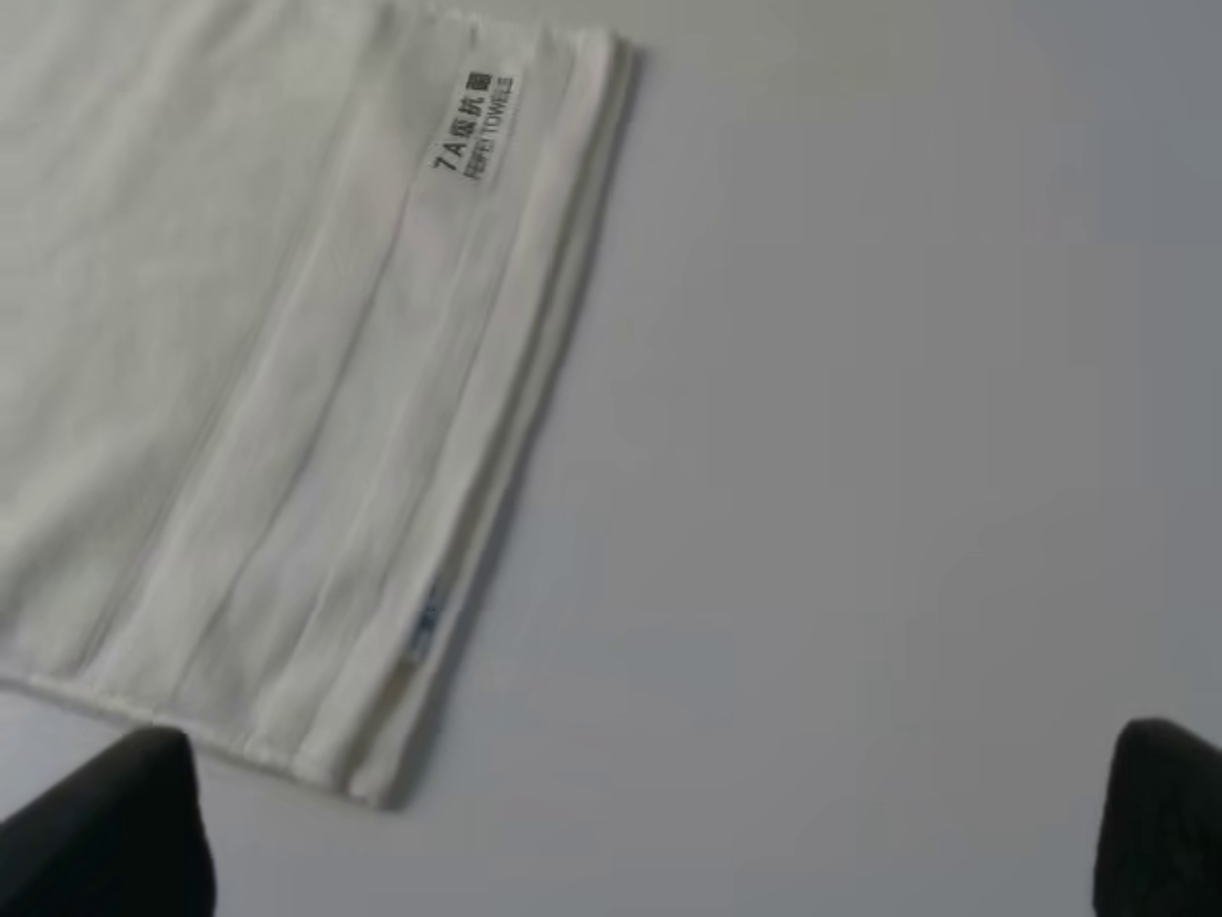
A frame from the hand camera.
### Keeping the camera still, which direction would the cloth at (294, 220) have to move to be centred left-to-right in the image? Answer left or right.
Right.

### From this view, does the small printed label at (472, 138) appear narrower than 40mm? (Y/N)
Y.

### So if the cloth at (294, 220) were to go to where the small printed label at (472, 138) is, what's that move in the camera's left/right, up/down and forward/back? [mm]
Right 68mm / up 36mm / forward 14mm.

